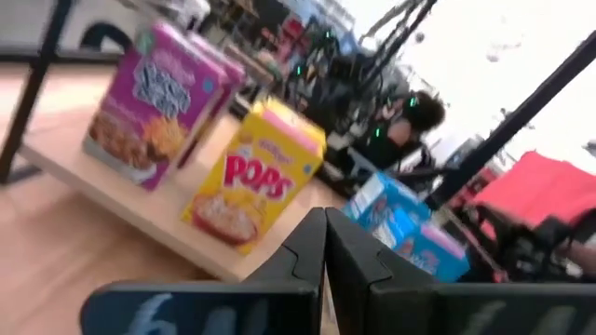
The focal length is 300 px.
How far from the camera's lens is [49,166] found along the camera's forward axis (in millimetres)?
239

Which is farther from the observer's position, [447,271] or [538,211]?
[538,211]

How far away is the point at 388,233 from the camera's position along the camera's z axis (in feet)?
0.925

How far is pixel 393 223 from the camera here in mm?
287

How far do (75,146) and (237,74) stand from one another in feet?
0.532

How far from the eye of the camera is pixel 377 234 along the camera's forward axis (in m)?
0.294

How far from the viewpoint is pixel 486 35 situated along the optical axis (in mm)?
4327

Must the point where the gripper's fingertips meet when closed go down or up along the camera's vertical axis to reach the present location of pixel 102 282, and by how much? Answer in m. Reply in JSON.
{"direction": "down", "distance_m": 0.067}

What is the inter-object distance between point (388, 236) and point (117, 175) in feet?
0.829

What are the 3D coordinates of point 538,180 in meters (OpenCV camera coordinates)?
(2.385, 0.108, 2.978)

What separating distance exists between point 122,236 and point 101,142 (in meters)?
0.086

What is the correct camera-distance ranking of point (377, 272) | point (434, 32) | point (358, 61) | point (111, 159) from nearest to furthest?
point (377, 272) → point (111, 159) → point (358, 61) → point (434, 32)

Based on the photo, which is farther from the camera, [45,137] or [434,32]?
[434,32]

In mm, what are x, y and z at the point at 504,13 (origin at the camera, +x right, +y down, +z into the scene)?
(2709, -2079, 3951)

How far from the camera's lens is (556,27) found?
133.78 inches

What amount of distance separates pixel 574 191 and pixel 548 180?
0.309 metres

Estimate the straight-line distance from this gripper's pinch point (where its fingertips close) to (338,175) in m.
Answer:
0.678

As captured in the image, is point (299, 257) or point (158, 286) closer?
point (158, 286)

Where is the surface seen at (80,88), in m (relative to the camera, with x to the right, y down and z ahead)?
(-0.306, -0.113, 0.416)

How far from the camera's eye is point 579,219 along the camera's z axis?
237.0cm

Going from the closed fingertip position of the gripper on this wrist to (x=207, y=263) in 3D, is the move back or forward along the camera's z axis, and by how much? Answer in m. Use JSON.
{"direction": "forward", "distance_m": 0.154}

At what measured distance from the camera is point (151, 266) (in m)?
0.265

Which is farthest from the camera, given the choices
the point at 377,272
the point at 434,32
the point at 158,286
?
the point at 434,32

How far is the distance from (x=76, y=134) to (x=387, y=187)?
1.051ft

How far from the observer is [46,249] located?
22.0 centimetres

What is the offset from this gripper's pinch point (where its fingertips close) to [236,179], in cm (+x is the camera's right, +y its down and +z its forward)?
(-6.5, -1.1, 15.1)
